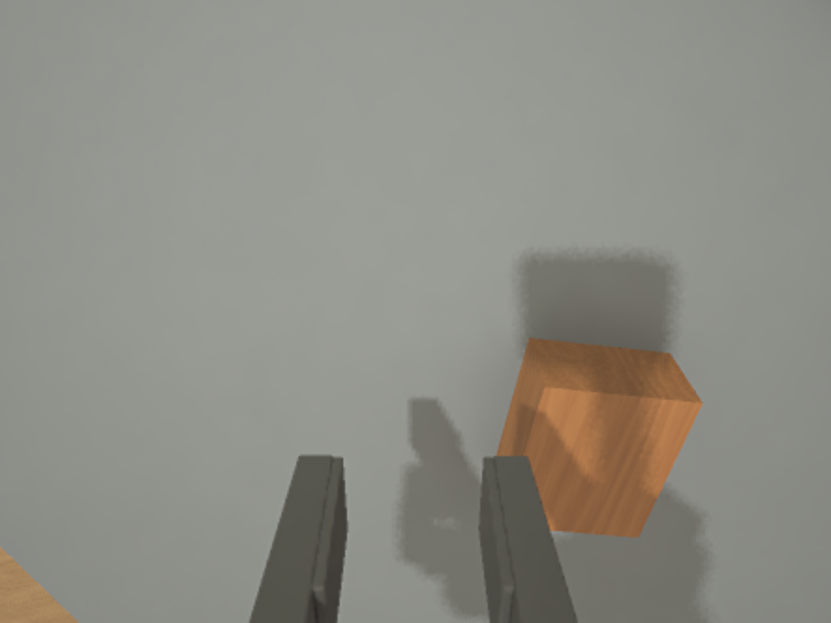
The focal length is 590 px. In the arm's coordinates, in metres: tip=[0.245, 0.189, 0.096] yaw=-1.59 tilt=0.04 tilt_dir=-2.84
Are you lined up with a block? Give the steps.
Block: pixel (599, 432)
Spot straight below the gripper: (410, 306)
Offset right in the picture ≈ 0.057 m
Offset up in the picture ≈ -0.030 m
Picture right, in the arm's axes = (cos(yaw), sin(yaw)) = (cos(-1.59), sin(-1.59)) = (-0.019, -1.000)
Picture up, in the arm's axes = (-sin(yaw), cos(yaw)) = (1.000, -0.019)
Move = offset right · picture right + offset up · picture up = 0.057 · (-0.019, -1.000) + (-0.030) · (1.000, -0.019) = (-0.031, -0.056) m
Goal = tip + move = (0.245, 0.189) + (-0.031, -0.056) = (0.214, 0.133) m
Length of the move = √((-0.031)² + (-0.056)²) = 0.064 m
Lined up (within 0.02 m)? 0.064 ≥ 0.02, so no
